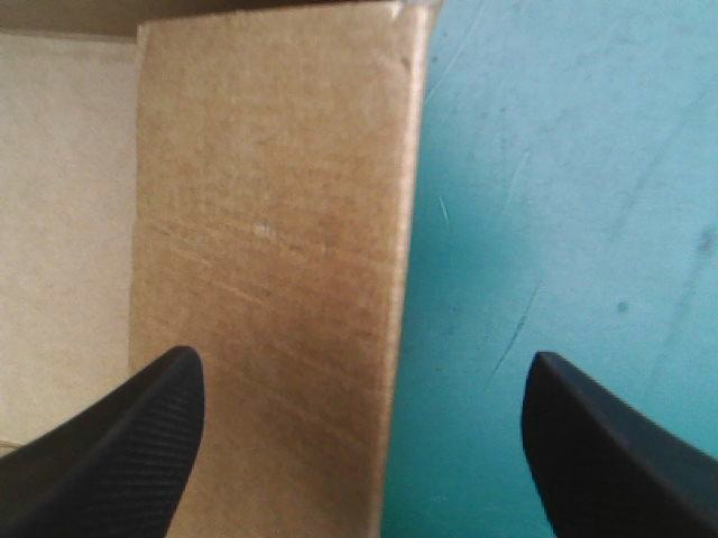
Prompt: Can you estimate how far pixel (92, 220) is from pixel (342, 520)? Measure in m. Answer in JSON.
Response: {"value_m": 0.159}

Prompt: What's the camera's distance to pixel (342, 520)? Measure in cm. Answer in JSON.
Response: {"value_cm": 12.0}

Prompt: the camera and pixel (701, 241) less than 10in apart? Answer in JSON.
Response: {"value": true}

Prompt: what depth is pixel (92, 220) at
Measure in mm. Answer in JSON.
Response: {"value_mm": 221}

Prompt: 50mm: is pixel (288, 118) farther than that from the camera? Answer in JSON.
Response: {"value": true}

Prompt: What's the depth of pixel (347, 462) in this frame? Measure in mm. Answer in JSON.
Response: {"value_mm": 117}

